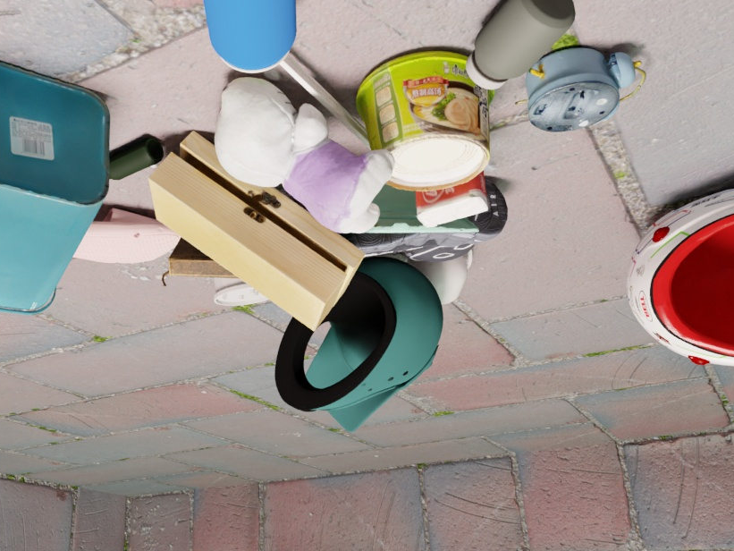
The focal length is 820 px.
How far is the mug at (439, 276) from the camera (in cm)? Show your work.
Endpoints: (409, 262), (471, 262)
Physical span ≈ 9.4 cm
Span in pixels = 471 - 409 = 62 px
Distance = focal length · physical span / span in pixels = 820 · 9.4 / 62 = 124.3 cm
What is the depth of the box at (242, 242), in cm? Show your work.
Endpoints: (159, 163), (342, 295)
Physical span ≈ 26.8 cm
Span in pixels = √((342 - 159)² + (295 - 163)²) = 226 px
Distance = focal length · physical span / span in pixels = 820 · 26.8 / 226 = 97.2 cm
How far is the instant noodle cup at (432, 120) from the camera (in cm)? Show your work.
Endpoints: (424, 49), (424, 191)
Physical span ≈ 15.0 cm
Span in pixels = 191 - 49 = 142 px
Distance = focal length · physical span / span in pixels = 820 · 15.0 / 142 = 86.6 cm
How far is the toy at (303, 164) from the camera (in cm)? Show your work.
Endpoints: (216, 122), (379, 208)
Physical span ≈ 19.5 cm
Span in pixels = √((379 - 216)² + (208 - 122)²) = 184 px
Distance = focal length · physical span / span in pixels = 820 · 19.5 / 184 = 86.9 cm
